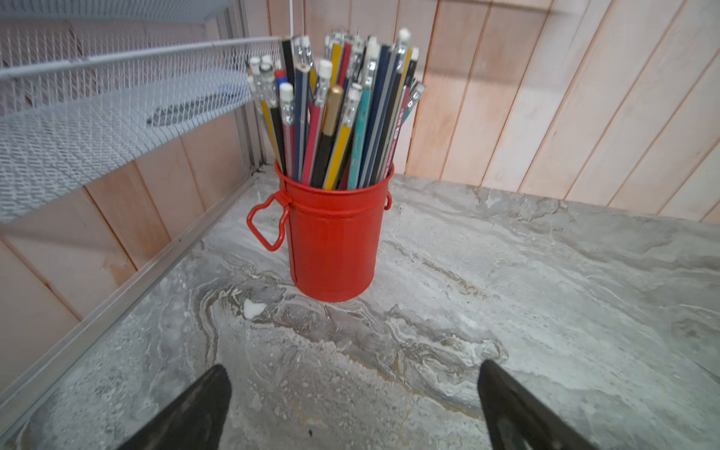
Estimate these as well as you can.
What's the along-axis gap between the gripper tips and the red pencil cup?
That'd be 10.9 cm.
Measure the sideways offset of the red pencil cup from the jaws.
Approximately 1.7 cm left.
